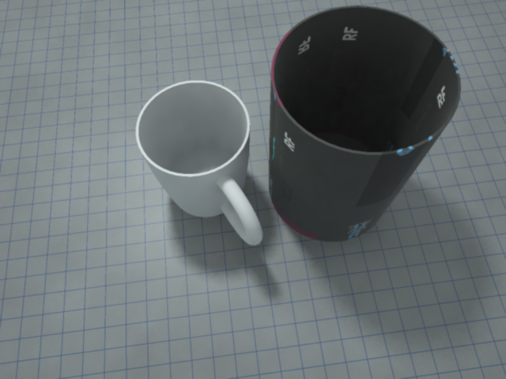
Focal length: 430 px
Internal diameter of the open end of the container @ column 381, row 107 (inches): 3.7
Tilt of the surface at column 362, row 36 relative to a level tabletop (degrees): 90
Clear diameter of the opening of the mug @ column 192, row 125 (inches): 2.7
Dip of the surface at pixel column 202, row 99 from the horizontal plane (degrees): 88
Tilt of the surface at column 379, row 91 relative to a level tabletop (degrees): 90
